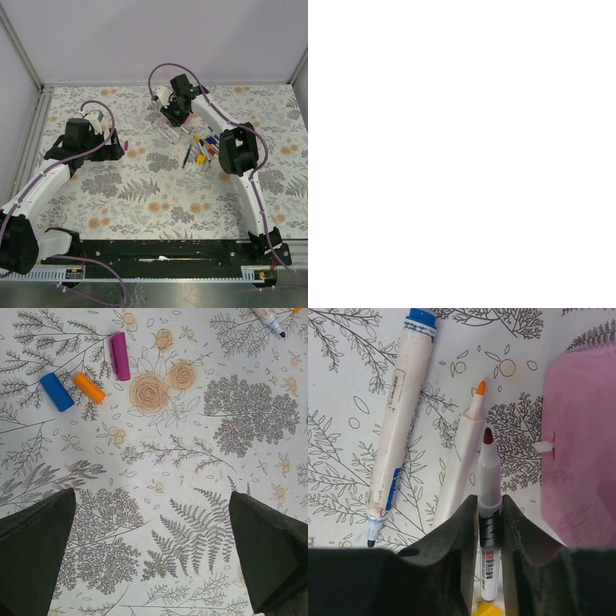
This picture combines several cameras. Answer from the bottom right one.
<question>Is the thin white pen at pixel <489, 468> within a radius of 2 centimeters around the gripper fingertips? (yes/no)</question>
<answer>no</answer>
